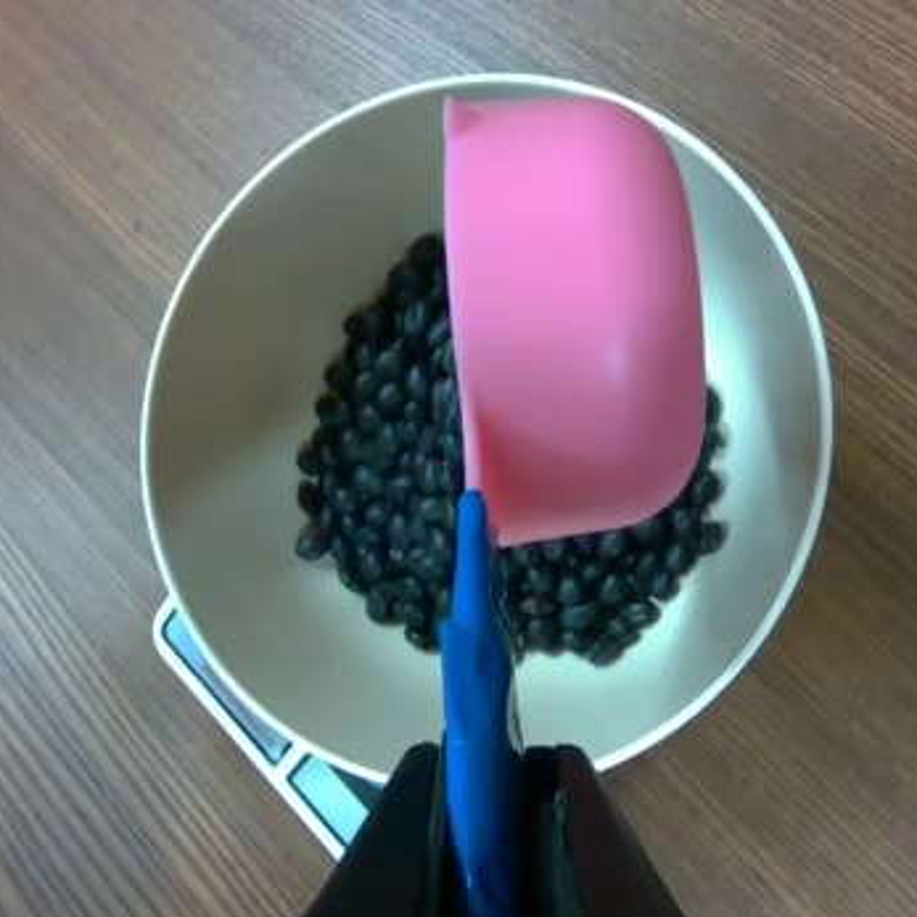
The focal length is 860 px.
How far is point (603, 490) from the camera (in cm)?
13.5
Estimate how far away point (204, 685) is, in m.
0.31
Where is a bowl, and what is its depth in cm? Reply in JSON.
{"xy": [307, 239], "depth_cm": 23.8}
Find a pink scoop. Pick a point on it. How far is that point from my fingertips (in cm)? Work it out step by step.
Where the fingertips would meet: at (499, 788), depth: about 9.5 cm
Pink scoop: at (572, 252), depth: about 12.6 cm
Ahead = object depth - fingertip depth = 12.6 - 9.5 = 3.1 cm
Right of the fingertips: about 1.1 cm
Down from the fingertips: about -6.7 cm
Straight-line distance = sqrt(ahead^2 + right^2 + down^2) = sqrt(3.1^2 + 1.1^2 + (-6.7)^2) = 7.5 cm
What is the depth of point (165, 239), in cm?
35.1
